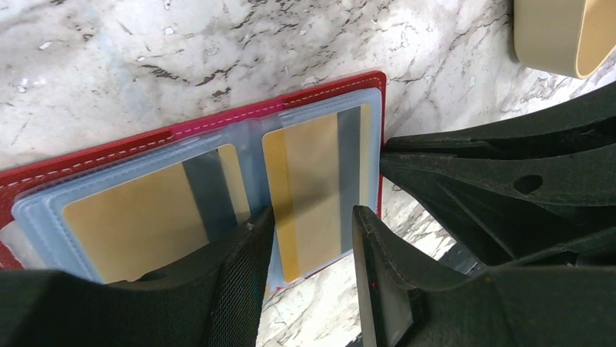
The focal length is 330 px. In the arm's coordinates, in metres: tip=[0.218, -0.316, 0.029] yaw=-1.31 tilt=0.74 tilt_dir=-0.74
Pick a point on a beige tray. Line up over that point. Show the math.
Beige tray: at (576, 17)
Where the gripper would land: (303, 205)
Offset right in the picture: about 0.159 m
Offset up in the picture: about 0.076 m
Picture right, in the arm's axes = (cos(yaw), sin(yaw)) = (cos(-1.31), sin(-1.31)) = (0.258, -0.966)
Picture up, in the arm's axes = (-sin(yaw), cos(yaw)) = (0.966, 0.258)
Move = offset right * picture right + offset up * picture up = 0.159 * (0.258, -0.966) + 0.076 * (0.966, 0.258) = (0.114, -0.134) m
Goal = tip + move = (0.218, -0.316) + (0.114, -0.134) = (0.332, -0.450) m
Length of the move = sqrt(0.114^2 + (-0.134)^2) = 0.176 m
Lined up before the move (within 0.02 m)? 0.176 >= 0.02, so no
